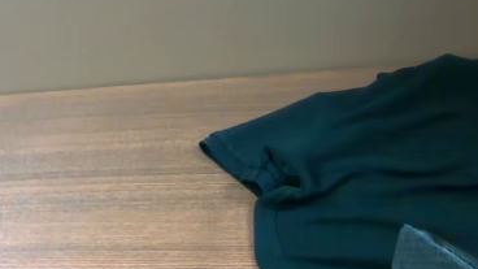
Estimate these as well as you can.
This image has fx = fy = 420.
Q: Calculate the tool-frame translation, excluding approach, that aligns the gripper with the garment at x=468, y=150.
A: 25 centimetres to the right and 15 centimetres down
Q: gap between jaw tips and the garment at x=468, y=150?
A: 40 centimetres
